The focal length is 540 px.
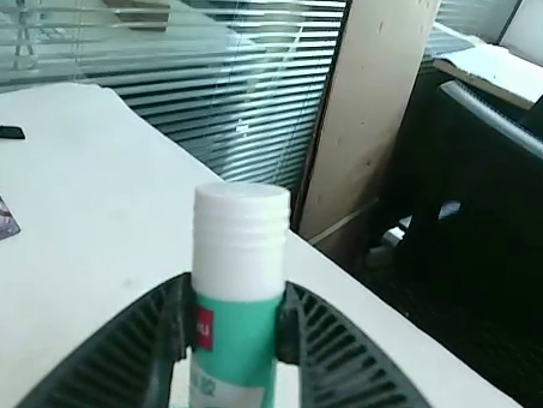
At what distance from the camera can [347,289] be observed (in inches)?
21.60

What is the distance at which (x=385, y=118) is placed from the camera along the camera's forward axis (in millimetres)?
1304

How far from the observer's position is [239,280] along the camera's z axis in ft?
0.414

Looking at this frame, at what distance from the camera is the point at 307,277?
0.548 m

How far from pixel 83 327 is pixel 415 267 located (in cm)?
47.1

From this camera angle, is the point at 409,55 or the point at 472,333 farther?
the point at 409,55

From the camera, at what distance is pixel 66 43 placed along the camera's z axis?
0.778m

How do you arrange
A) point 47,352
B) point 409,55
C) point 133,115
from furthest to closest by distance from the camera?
point 409,55 → point 133,115 → point 47,352

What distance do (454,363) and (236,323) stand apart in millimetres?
423

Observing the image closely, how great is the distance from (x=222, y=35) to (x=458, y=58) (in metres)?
0.848

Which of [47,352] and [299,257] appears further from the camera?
[299,257]

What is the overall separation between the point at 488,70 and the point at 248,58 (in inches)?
31.64

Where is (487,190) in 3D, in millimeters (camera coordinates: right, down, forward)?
(244, -16, 620)

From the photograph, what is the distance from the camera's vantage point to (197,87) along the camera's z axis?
3.272 feet

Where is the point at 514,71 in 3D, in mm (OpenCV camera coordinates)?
(707, -386, 1601)

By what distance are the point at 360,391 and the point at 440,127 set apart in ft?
1.956

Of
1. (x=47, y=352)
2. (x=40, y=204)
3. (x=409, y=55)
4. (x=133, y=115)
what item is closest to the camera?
(x=47, y=352)

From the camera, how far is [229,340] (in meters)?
0.129

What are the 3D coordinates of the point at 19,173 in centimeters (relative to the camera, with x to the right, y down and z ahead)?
(-26.9, -3.3, 57.2)

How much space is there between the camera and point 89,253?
500 millimetres

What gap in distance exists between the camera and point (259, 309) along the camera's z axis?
129mm

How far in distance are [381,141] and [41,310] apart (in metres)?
1.050

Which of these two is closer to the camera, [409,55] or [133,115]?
[133,115]
